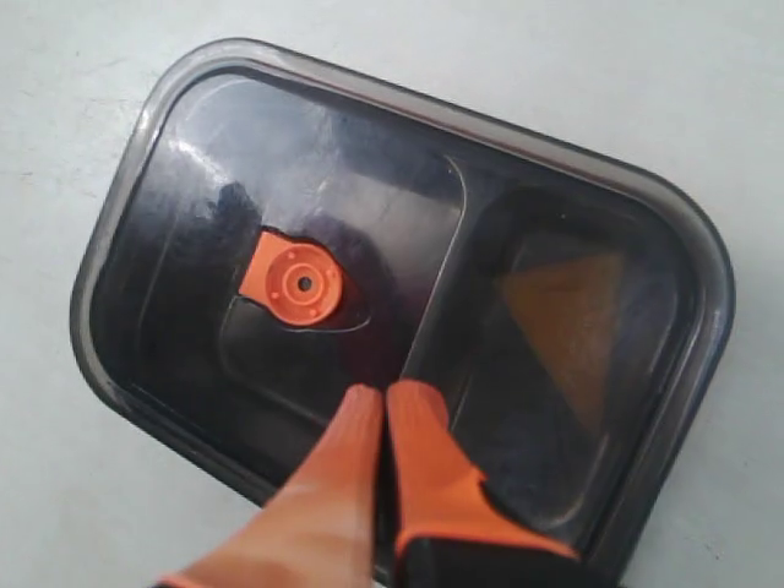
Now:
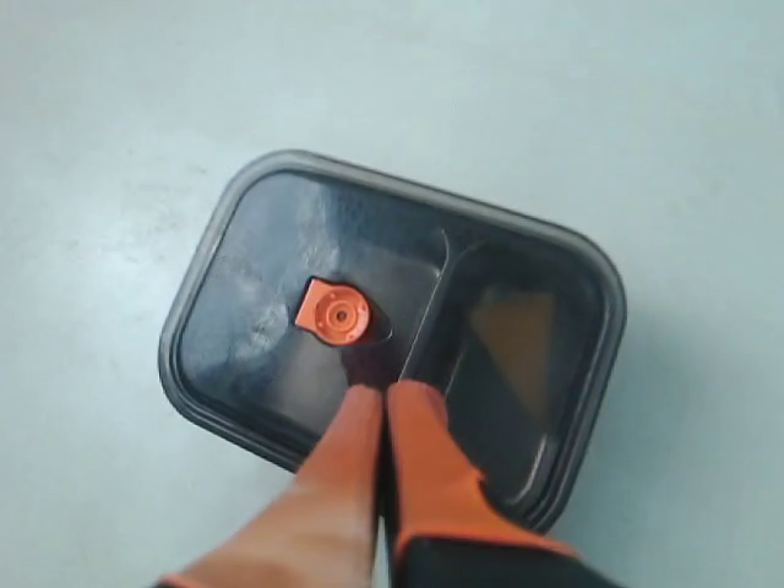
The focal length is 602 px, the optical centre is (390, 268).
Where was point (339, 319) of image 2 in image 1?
[302, 288]
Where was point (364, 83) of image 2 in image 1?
out of view
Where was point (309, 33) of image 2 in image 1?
out of view
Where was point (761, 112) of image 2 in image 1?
out of view
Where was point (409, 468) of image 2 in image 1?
on the gripper
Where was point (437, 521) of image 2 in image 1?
on the gripper
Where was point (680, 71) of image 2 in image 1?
out of view
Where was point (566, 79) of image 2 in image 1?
out of view
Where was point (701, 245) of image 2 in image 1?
out of view
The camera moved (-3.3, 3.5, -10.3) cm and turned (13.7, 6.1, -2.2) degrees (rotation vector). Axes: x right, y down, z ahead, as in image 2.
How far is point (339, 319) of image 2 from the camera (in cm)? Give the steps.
In image 1: (302, 288)
Lens distortion: small
Without the rotation = (302, 288) rotated by (-13.7, -6.1, 2.2) degrees = (227, 433)
Shift in y = 433 - 319 = 114 px
Pixels from centre = 433 - 268 = 165 px
Depth = (focal length * move down - pixels from centre * move ahead) / shift = (602 * 3.5 - 165 * (-10.3)) / 114 = (2107 - (-1699.5)) / 114 = 3806.5 / 114 = 33.4 cm
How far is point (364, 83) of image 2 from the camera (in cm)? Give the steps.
In image 1: out of view, so can't triangulate
Estimated depth: about 44.1 cm
